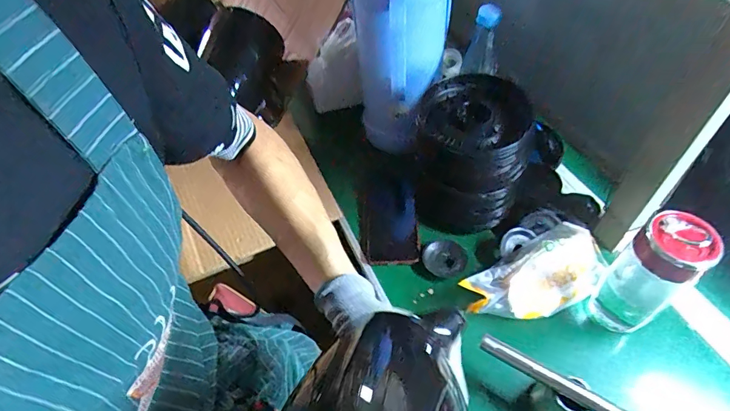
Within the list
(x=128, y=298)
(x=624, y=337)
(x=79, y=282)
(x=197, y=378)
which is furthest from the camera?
(x=624, y=337)

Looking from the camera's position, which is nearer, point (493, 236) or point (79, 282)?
point (79, 282)

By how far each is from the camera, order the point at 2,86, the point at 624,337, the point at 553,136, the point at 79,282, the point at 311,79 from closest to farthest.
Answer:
1. the point at 2,86
2. the point at 79,282
3. the point at 624,337
4. the point at 553,136
5. the point at 311,79

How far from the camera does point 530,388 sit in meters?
0.49

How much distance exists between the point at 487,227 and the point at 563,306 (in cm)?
14.8

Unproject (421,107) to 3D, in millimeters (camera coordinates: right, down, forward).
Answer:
(80, -138, 599)

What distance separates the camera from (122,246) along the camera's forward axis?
286mm

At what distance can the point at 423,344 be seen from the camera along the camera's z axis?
0.29m

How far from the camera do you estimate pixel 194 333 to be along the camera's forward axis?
372 millimetres

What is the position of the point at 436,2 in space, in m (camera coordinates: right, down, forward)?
(0.086, -0.244, 0.511)

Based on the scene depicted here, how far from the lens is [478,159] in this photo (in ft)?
1.74

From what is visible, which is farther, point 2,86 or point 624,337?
point 624,337

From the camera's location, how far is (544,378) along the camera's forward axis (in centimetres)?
45.0

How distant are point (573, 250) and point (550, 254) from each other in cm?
4.1

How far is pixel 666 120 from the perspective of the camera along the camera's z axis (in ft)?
1.78

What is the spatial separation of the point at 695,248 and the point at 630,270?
0.280ft

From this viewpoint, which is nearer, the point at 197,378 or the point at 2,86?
the point at 2,86

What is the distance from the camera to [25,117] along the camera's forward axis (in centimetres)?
18.5

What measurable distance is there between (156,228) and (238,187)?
4.91 inches

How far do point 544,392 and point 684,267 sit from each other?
0.651 ft

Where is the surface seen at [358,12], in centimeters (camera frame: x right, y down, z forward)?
(-0.9, -26.7, 58.9)

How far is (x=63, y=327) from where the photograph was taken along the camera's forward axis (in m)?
0.26

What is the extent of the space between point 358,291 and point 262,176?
139 millimetres
